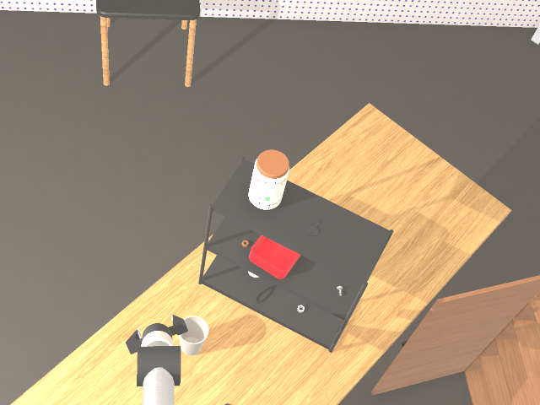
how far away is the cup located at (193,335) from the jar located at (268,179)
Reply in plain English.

That's roughly 59 cm.

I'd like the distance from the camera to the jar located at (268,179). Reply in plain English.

About 191 cm.

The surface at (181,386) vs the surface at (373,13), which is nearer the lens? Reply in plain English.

The surface at (181,386) is closest.

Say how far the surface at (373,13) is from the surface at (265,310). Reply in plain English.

Roughly 230 cm.

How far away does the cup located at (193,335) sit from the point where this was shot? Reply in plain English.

Roughly 225 cm.

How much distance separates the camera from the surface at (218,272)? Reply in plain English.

About 237 cm.

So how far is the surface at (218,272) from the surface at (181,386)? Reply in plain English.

It comes to 36 cm.

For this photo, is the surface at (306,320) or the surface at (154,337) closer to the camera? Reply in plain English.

The surface at (154,337), it seems.

